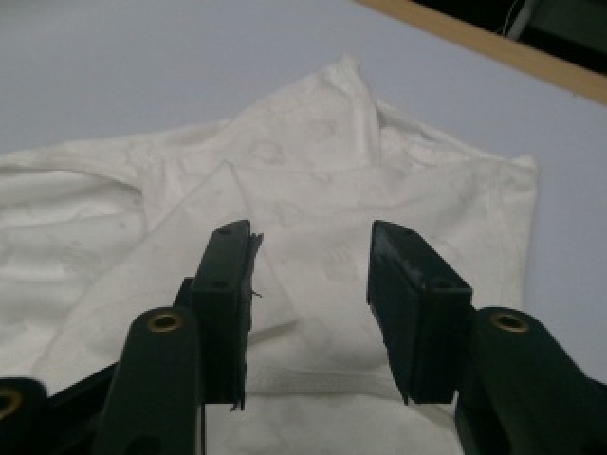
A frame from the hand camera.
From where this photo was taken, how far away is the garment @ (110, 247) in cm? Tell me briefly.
Looking through the camera, the garment @ (110, 247) is about 15.1cm away.
